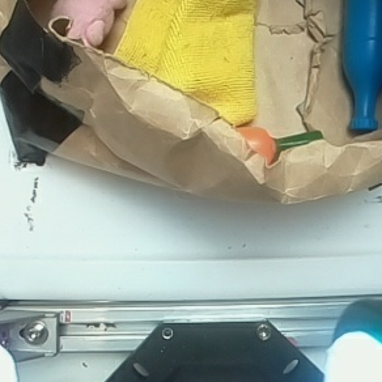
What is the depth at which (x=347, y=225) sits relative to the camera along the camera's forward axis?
30.1 cm

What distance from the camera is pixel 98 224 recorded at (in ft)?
0.957

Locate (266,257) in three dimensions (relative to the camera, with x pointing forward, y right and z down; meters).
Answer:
(0.296, 0.051, 0.045)

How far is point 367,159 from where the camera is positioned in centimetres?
19.7

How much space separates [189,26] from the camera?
27.0 centimetres

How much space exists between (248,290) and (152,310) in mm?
67

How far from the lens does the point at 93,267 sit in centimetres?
28.9

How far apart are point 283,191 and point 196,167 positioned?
39 mm

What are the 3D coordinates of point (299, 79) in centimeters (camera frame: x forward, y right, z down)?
(29.9, 7.4, -7.6)

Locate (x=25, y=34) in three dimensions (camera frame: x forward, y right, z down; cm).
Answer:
(18.6, -7.4, -7.0)

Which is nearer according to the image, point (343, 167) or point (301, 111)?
point (343, 167)

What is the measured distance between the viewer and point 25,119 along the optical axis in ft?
0.793

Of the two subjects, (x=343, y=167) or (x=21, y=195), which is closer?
(x=343, y=167)

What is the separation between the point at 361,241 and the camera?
0.301 metres

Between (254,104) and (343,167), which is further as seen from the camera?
(254,104)

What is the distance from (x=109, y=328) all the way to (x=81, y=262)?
0.049 meters

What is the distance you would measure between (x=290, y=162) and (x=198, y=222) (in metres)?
0.114

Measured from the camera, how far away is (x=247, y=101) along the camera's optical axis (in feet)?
0.929

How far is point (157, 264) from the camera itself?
0.958 feet

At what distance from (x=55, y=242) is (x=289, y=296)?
163 mm

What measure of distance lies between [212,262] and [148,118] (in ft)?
0.459
